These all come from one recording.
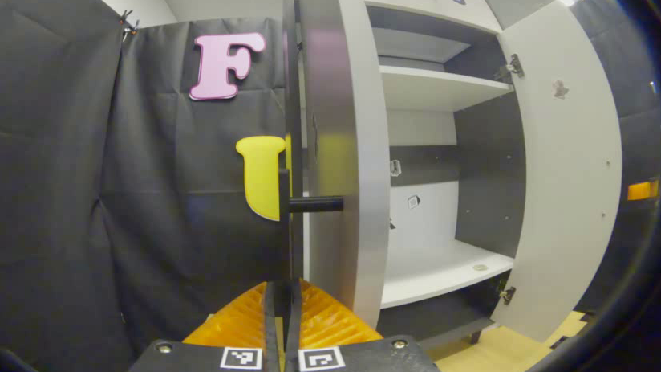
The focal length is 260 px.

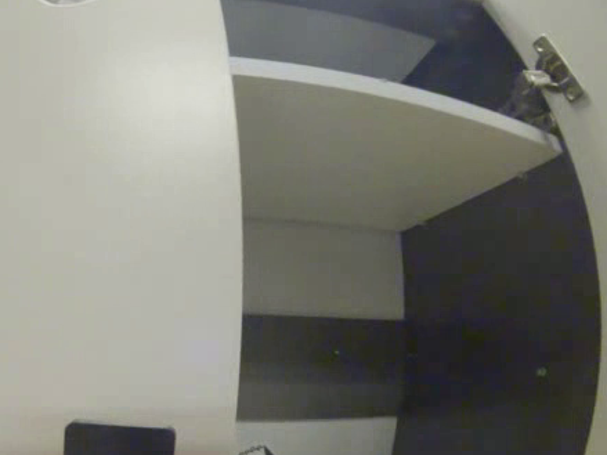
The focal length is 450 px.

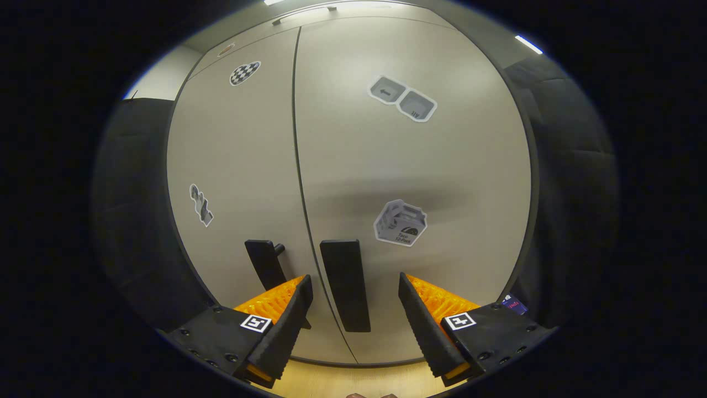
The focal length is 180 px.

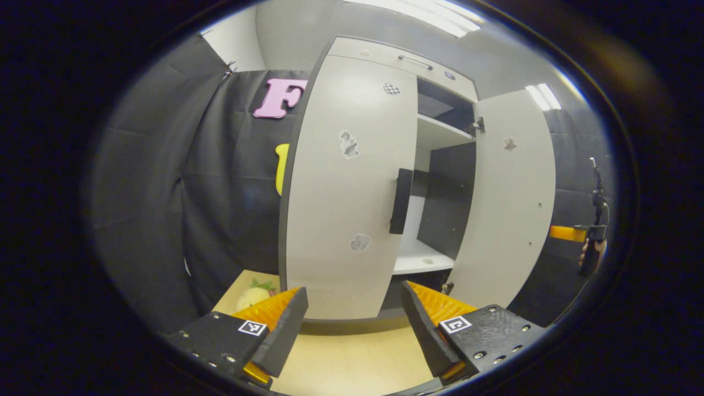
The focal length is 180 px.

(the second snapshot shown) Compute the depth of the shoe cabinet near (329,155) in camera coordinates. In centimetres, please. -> 31.5
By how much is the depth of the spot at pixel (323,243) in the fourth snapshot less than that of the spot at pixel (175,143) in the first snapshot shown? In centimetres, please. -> 36.8
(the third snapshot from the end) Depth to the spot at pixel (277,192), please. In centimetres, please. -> 38.2
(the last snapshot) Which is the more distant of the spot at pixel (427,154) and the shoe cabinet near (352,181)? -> spot at pixel (427,154)
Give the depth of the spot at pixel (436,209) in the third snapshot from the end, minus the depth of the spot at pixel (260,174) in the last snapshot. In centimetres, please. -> -35.9
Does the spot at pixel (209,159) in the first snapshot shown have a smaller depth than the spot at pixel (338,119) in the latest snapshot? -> no
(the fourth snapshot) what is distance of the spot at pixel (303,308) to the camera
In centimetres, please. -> 12.9
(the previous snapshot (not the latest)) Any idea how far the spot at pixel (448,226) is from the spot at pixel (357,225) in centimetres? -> 8.6
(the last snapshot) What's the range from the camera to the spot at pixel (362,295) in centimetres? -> 40.9
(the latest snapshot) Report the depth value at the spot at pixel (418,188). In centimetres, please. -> 69.7
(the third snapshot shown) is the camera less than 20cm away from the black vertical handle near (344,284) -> yes
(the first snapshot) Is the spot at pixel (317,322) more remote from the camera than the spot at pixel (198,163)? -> no
